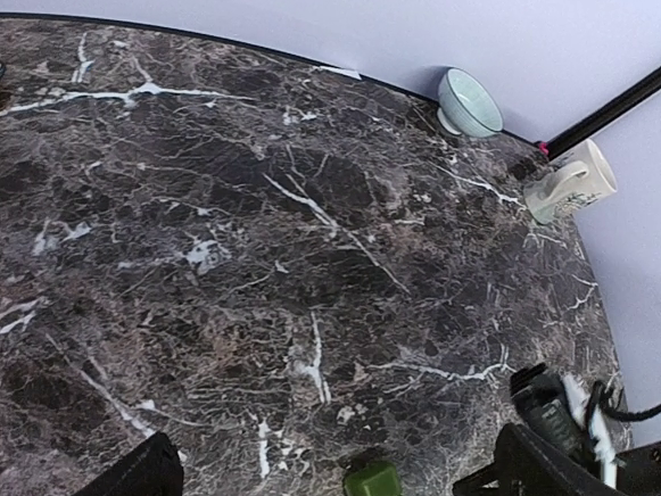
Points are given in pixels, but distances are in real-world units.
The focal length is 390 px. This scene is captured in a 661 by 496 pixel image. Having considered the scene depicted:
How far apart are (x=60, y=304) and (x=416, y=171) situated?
381 mm

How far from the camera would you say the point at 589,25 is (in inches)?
17.32

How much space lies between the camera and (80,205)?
0.235 metres

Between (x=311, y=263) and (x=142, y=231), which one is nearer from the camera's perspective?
(x=142, y=231)

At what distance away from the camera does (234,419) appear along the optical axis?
23.6 cm

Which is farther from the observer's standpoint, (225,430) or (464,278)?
(464,278)

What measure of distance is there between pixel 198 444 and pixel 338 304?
6.08 inches

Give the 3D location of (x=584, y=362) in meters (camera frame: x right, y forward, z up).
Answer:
(0.391, 0.497, -0.176)

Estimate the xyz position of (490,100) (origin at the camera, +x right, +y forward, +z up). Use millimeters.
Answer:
(240, 524, 221)

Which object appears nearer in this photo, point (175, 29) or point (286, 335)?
point (286, 335)

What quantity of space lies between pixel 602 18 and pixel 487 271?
0.443m

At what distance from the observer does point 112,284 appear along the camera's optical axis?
0.229 m

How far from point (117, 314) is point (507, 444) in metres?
0.230

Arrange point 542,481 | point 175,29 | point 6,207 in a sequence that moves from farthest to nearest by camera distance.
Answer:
point 175,29
point 6,207
point 542,481

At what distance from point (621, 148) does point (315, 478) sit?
83.0cm

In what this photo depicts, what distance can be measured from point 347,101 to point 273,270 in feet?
0.778

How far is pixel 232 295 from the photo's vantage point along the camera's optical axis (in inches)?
10.69

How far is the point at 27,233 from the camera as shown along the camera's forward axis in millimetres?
207

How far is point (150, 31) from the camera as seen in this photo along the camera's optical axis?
1.068 feet

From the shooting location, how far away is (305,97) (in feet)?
1.296

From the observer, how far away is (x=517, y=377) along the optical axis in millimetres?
191

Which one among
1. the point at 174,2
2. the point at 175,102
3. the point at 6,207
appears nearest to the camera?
the point at 6,207

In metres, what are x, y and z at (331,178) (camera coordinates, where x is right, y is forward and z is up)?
(0.001, 0.367, 0.066)
